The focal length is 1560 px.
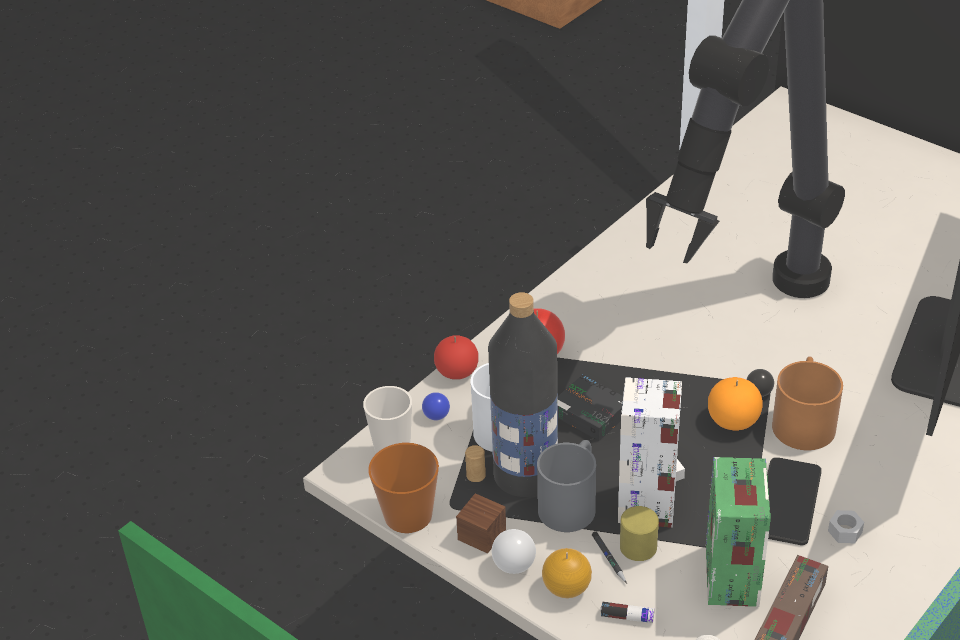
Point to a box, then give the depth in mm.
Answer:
[590,407], 2192 mm

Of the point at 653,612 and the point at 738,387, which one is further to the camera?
the point at 738,387

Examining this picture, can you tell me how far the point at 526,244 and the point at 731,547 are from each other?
187.4 centimetres

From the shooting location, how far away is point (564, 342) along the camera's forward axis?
2340 millimetres

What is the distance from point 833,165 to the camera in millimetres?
2654

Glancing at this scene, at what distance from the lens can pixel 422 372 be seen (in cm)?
336.8

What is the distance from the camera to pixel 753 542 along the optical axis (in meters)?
1.873

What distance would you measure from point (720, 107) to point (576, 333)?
538 mm

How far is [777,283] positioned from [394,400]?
25.80 inches

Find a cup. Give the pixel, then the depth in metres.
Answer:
[388,416], 2.155 metres

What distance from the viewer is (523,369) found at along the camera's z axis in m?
1.952

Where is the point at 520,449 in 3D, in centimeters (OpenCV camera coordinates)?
(5.3, 17.0, 204.6)

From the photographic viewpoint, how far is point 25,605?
2.924 m

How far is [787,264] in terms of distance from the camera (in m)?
2.398

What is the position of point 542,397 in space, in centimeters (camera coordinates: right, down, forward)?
(8.0, 9.9, 199.3)

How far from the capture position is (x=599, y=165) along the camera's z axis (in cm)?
392.1

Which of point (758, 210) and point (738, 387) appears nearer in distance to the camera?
point (738, 387)

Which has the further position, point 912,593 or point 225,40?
point 225,40

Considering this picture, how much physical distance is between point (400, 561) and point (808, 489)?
1.088 meters
